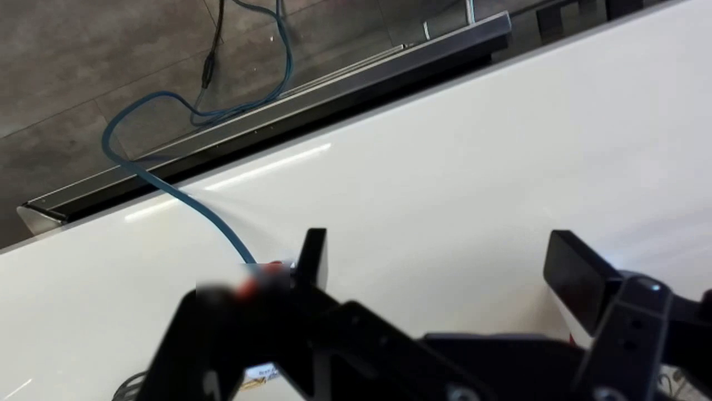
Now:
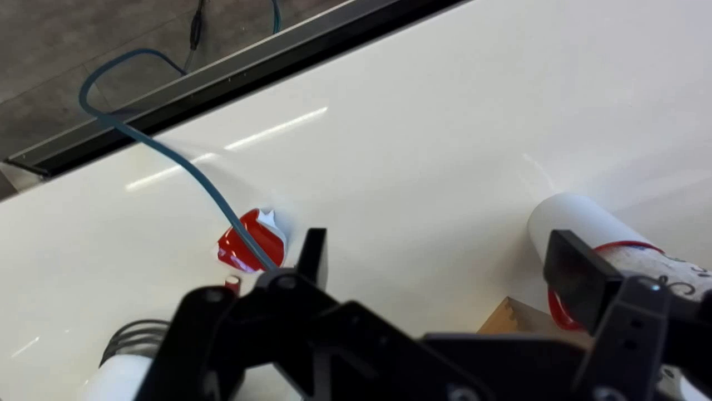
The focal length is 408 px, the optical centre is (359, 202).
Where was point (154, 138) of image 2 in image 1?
[177, 187]
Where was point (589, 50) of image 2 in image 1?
[610, 118]
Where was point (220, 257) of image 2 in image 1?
hidden
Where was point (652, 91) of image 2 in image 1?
[671, 157]
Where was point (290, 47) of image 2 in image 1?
[316, 102]
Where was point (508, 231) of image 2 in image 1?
[528, 289]
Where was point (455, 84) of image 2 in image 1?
[479, 145]
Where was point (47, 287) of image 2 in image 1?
[53, 333]
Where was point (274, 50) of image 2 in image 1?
[300, 105]
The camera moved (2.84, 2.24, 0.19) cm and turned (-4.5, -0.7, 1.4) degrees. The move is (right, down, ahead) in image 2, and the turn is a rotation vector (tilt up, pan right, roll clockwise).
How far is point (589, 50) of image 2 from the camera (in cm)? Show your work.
Match in image 1: (610, 118)
Lens distortion: small
Without the rotation = (610, 118) rotated by (4.5, 0.7, -1.4) degrees = (620, 77)
Shift in x = 620 − 589 = 31 px
Pixels from centre = 620 − 359 = 261 px
Depth = (focal length × move right − pixels from centre × move ahead) / shift = (408 × 2.84 − 261 × 0.19) / 31 = (1158.72 − 49.59) / 31 = 1109.13 / 31 = 35.8 cm
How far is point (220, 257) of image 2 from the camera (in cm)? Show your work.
Match in image 1: hidden, so can't triangulate
Estimated depth ≈ 44.3 cm
